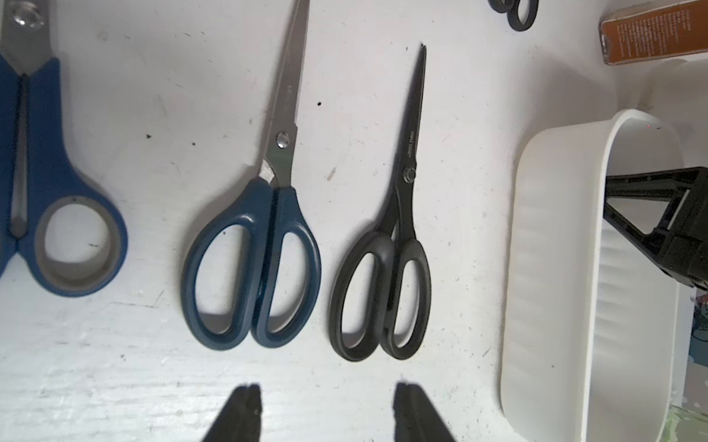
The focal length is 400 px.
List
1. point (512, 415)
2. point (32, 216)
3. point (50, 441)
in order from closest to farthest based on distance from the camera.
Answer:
point (32, 216) < point (50, 441) < point (512, 415)

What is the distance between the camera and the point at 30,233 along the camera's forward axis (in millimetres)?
128

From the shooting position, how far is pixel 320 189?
0.681 feet

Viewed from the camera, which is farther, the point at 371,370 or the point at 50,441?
the point at 371,370

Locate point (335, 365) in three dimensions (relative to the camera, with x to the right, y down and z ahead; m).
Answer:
(-0.011, 0.073, 0.229)

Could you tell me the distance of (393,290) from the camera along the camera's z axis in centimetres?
23.8

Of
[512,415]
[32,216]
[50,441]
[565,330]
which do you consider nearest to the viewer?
[32,216]

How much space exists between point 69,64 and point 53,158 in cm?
3.4

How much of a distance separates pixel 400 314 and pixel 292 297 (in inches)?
3.14

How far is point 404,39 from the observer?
0.23 m

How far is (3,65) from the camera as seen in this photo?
0.12 metres

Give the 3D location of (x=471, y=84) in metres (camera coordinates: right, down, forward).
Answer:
(0.080, -0.089, 0.273)

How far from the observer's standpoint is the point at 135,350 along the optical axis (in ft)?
0.53

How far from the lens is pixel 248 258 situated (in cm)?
17.9

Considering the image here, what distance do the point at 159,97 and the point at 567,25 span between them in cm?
34.4

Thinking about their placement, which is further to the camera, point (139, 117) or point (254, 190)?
point (254, 190)

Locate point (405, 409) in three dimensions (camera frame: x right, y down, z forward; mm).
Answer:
(11, 37, 92)

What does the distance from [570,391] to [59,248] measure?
277mm

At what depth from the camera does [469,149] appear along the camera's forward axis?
279mm

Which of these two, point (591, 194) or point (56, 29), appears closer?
point (56, 29)

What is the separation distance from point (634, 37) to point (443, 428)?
412 mm

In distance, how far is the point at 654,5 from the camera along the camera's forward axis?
35.1 cm

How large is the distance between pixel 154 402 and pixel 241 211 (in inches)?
3.21
